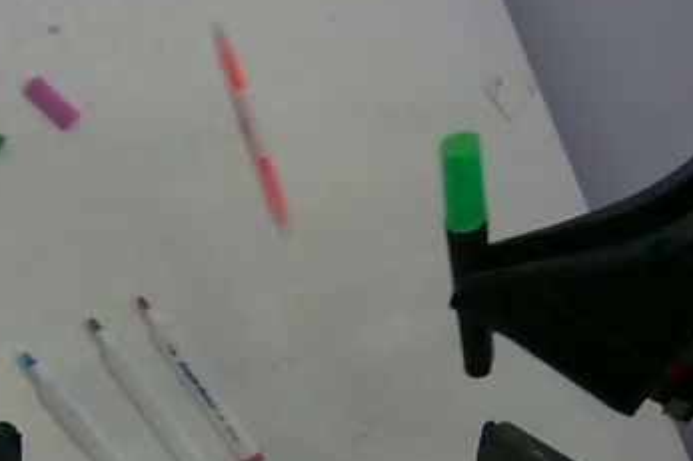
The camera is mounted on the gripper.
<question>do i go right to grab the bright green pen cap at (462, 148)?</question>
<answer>yep</answer>
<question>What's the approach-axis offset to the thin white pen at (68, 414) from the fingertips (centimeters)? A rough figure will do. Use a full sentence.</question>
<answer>Looking down the gripper's axis, the fingertips are behind the thin white pen at (68, 414) by 13 centimeters.</answer>
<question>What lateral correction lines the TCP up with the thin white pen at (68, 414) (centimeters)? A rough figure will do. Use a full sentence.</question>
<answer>Centering the tool tip on the thin white pen at (68, 414) calls for a sideways translation of 10 centimeters left.</answer>
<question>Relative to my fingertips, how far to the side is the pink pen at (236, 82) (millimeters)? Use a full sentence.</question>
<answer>For the fingers to line up with the pink pen at (236, 82), the hand should shift 32 millimeters left.</answer>
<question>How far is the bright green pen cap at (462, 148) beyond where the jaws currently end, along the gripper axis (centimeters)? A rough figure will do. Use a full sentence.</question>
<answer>The forward offset of the bright green pen cap at (462, 148) from the gripper's fingertips along the tool axis is 15 centimeters.</answer>
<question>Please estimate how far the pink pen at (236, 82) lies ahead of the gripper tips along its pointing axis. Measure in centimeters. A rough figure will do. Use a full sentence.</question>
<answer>For the fingertips to be even with the pink pen at (236, 82), the arm must advance 37 centimeters.</answer>
